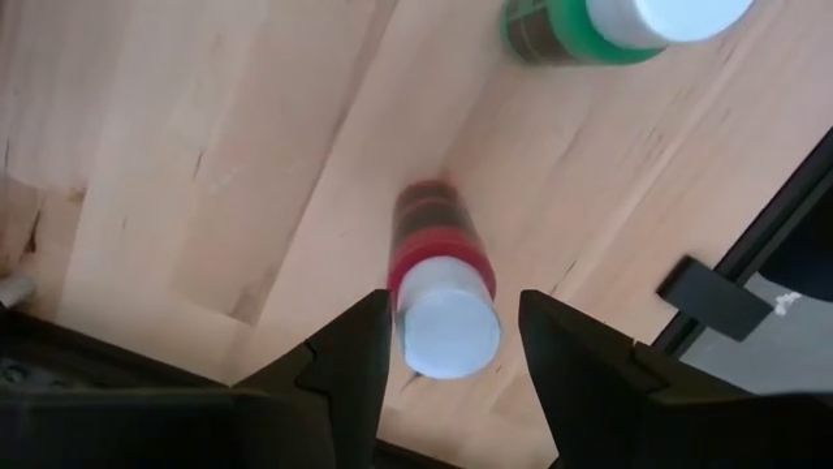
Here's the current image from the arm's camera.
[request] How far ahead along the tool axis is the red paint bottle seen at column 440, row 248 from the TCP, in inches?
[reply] approx. 0.8 inches
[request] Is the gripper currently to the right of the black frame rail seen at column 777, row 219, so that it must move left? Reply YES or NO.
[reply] NO
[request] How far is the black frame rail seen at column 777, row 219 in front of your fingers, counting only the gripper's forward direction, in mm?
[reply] approx. 100 millimetres
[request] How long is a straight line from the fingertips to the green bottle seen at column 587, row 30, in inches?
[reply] approx. 3.0 inches
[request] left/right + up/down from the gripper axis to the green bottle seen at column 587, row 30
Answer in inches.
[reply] 1.2 inches to the right / 2.7 inches up
